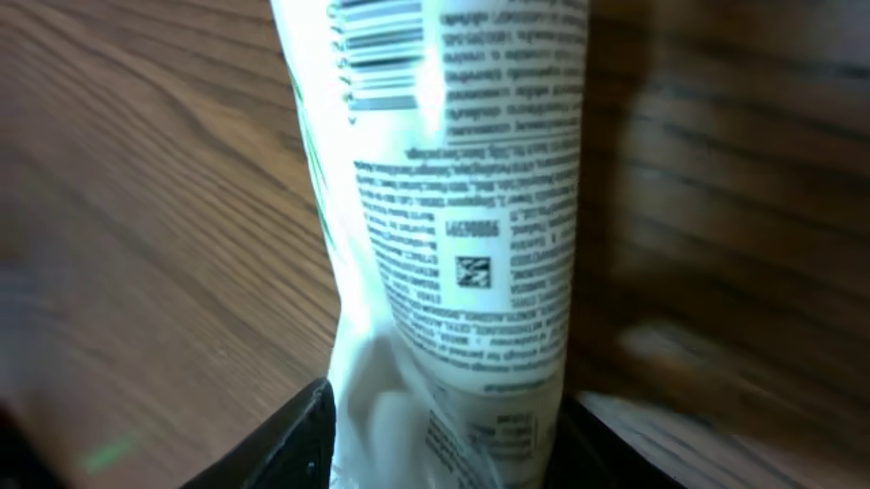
[request] From the wrist camera's point of view, how high or low is the packet relative to the gripper's aim?
[reply] Up: 6.6 centimeters
[request] From the wrist camera's point of view, how high or low is the barcode located at (382, 22) relative to the gripper's aim?
[reply] Up: 7.3 centimeters
[request] In the left-right direction, how far is the barcode located at (382, 22) from the fingers?
[reply] Left: 0.6 centimeters
